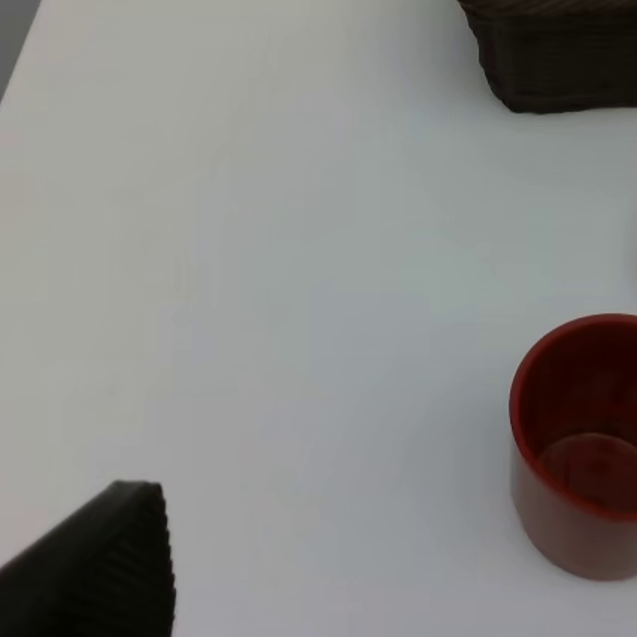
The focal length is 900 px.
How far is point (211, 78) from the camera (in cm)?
57.1
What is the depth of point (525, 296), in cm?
47.1
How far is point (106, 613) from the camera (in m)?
0.102
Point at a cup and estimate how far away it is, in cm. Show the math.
Position in the image: (625, 442)
Endpoints: (625, 315), (625, 576)
Apparent size = 576 − 315 = 261 px
Physical size ≈ 10.7 cm
Depth = focal length × physical size / apparent size = 900 × 10.7 / 261 = 36.9 cm
